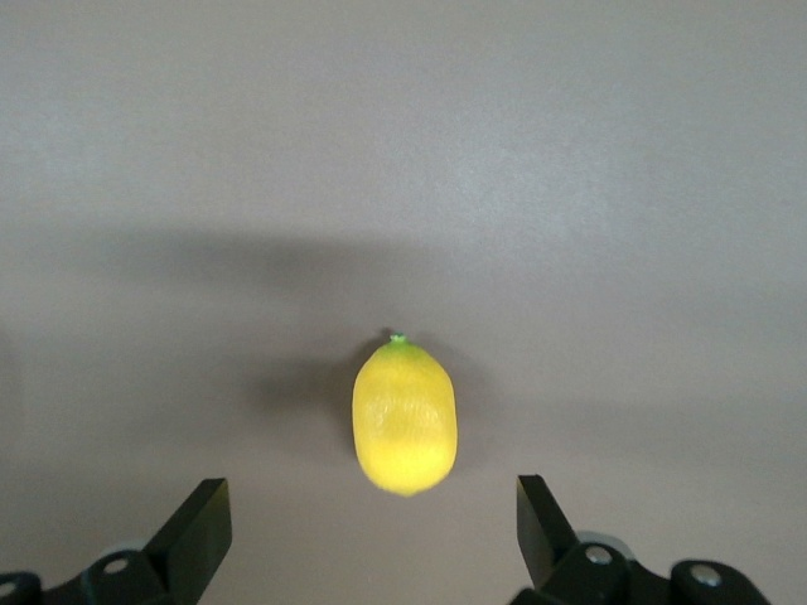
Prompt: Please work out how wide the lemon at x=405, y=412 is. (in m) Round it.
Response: Approx. 0.05 m.

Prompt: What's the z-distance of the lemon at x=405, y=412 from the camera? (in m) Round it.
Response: Approx. 0.25 m.

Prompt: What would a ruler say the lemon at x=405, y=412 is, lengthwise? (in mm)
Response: Approx. 88 mm.

